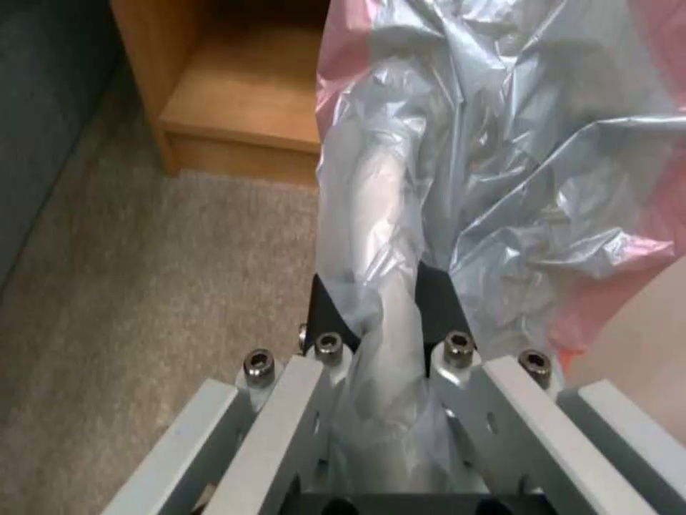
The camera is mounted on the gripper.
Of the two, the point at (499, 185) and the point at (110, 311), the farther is the point at (110, 311).
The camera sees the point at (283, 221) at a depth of 43.6 centimetres.
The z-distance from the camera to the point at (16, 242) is 37.1 centimetres.
